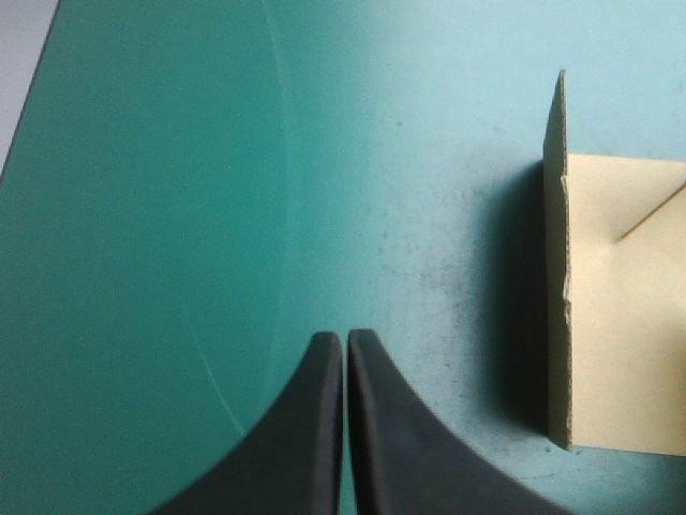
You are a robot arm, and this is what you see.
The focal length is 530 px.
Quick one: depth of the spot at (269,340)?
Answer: Roughly 12.1 in.
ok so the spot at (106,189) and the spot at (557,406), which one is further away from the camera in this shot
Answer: I'd go with the spot at (106,189).
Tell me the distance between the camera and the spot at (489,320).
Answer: I'd say 12.1 in.
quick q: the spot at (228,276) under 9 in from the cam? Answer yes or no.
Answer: No
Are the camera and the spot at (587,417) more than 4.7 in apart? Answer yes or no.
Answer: Yes
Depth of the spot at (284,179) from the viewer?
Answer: It's 13.1 in away.
